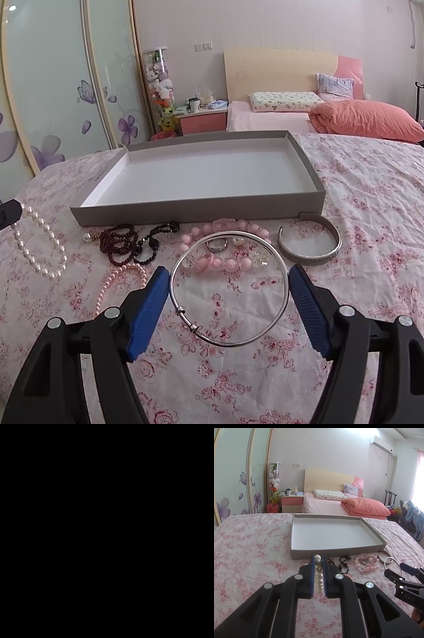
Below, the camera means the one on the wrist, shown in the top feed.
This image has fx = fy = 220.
Operator: Let me know the depth of the silver cuff at (x=311, y=241). [m] Roughly is fine. Number only.
Robot: 0.20
Operator: What is the depth value of the loose pearl at (x=87, y=236), in m? Roughly is fine. Number only.
Robot: 0.24
Operator: How far away from the viewer does point (x=134, y=175) sit, in m? Roughly is fine. Number only.
Robot: 0.37
Operator: What's the range from the camera to point (x=53, y=155), in m? Roughly is fine. Number only.
Robot: 0.96
Operator: distance from camera to point (x=44, y=198), in m? Roughly is fine. Number only.
Robot: 0.38
Operator: The loose pearl at (x=87, y=236) to the silver cuff at (x=311, y=241), how far, in m? Roughly is fine. Number only.
Robot: 0.26
